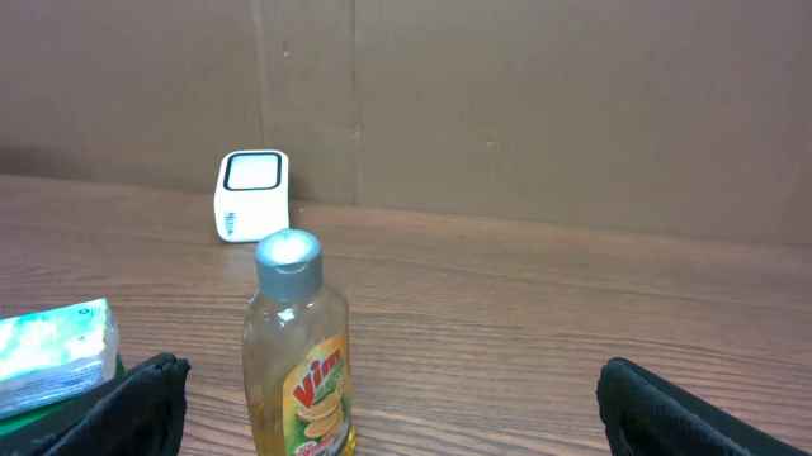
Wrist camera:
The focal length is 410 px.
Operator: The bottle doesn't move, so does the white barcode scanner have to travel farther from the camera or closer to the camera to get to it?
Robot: Closer.
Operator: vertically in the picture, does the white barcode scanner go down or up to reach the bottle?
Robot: Down.
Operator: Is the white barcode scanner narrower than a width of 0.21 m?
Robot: Yes.
